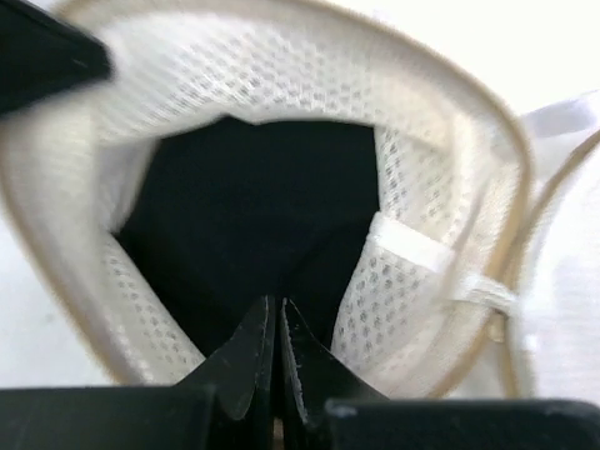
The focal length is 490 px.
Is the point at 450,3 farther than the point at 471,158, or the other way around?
the point at 450,3

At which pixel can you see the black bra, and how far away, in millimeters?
(246, 209), 205 millimeters

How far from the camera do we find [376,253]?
0.593 feet

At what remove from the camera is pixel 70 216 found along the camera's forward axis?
0.543 ft

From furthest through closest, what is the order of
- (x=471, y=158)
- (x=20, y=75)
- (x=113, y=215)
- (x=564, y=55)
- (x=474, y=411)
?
(x=564, y=55) > (x=113, y=215) > (x=471, y=158) > (x=20, y=75) > (x=474, y=411)

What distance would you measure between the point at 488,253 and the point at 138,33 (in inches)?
5.57

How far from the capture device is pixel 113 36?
16.4cm

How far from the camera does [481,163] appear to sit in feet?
0.58

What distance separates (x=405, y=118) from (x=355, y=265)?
6.0 cm

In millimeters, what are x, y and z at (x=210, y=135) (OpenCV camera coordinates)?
(-38, -38, 209)

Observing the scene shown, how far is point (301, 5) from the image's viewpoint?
167 millimetres

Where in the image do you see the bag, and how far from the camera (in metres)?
(246, 70), 0.173 metres

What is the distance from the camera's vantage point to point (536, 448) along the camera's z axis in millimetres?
32

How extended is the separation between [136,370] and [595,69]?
0.22 metres

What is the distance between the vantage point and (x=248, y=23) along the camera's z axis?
0.17m

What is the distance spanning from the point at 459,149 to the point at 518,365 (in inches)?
3.45

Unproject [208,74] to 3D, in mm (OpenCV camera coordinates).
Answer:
(-32, -52, 171)

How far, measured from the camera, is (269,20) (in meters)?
0.17
